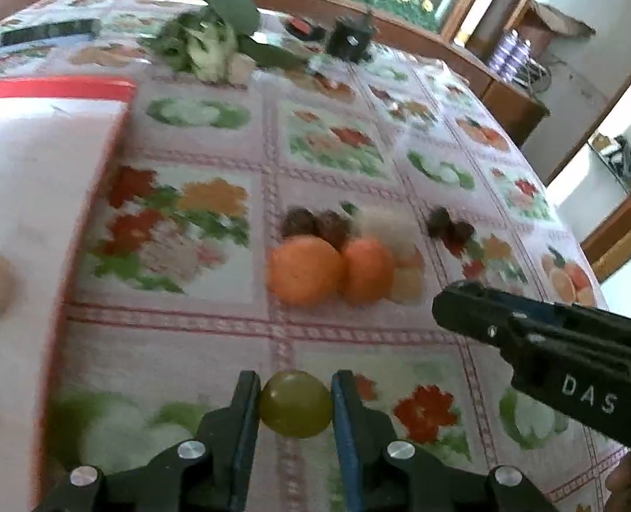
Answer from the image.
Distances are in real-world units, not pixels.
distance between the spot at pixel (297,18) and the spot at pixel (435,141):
296 millimeters
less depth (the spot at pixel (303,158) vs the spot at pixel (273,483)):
the spot at pixel (273,483)
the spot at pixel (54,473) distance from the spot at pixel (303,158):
256 millimeters
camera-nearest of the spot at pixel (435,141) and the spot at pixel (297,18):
the spot at pixel (435,141)
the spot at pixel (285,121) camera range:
297 millimeters
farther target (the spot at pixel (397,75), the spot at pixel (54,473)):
the spot at pixel (397,75)
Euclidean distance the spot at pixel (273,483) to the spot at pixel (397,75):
548 millimeters
